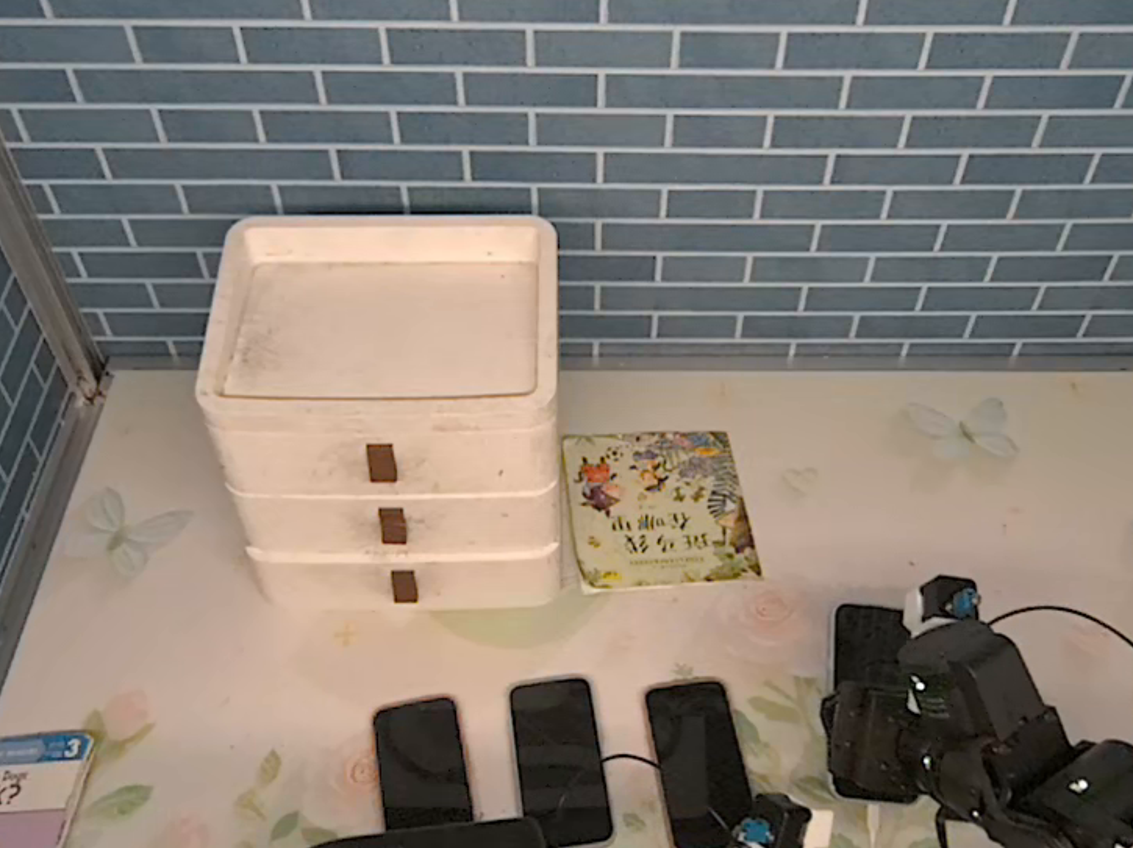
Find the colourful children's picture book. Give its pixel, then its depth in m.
(655, 508), 1.112 m
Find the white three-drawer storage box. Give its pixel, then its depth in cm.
(378, 397), 86.4 cm
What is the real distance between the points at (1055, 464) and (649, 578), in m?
0.441
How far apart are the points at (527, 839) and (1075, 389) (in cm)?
89.7
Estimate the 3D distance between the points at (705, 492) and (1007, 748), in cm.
51.1
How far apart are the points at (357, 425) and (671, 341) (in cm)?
47.9
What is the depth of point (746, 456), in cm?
116.4
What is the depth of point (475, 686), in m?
0.985
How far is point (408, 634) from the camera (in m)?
1.021
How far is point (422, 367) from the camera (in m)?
0.895
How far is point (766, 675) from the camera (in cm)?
99.9
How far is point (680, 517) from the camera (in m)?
1.104
